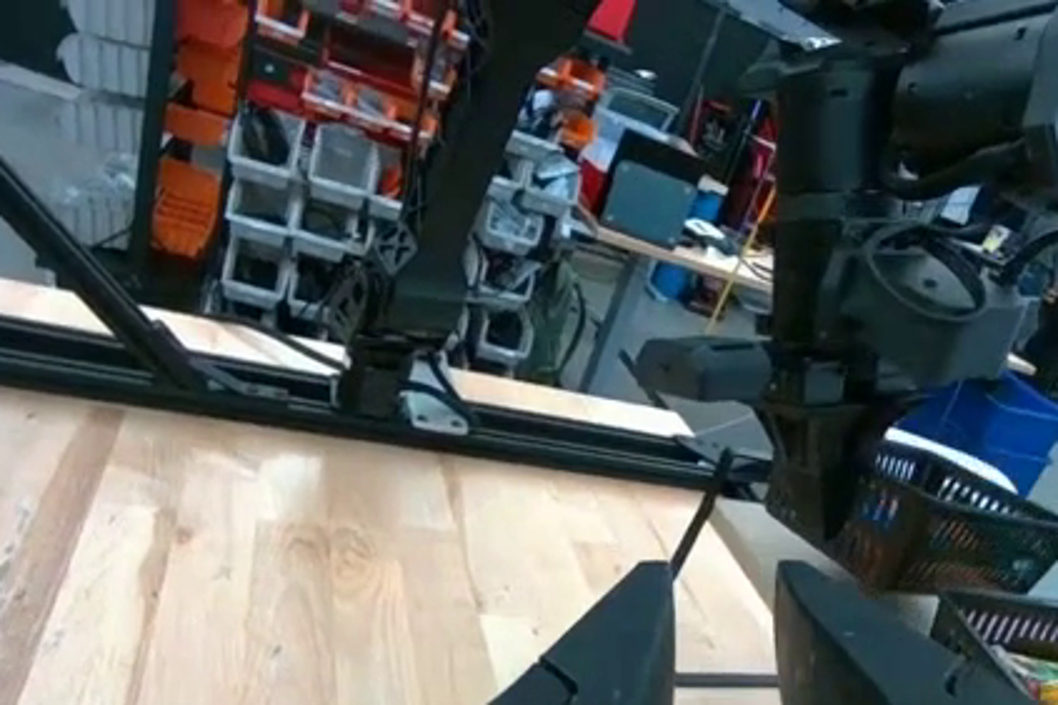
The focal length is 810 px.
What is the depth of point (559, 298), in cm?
280.2
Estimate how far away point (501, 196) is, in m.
2.129
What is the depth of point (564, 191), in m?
2.196
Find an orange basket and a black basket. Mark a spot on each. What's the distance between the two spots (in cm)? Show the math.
Orange basket: pixel (191, 186), depth: about 233.5 cm
Black basket: pixel (941, 533), depth: about 36.1 cm
Difference in the image plane: about 165.2 cm
Depth difference = 233.5 - 36.1 = 197.4 cm
Total distance = sqrt(difference in the image plane^2 + depth difference^2) = sqrt(165.2^2 + 197.4^2) = 257.4 cm
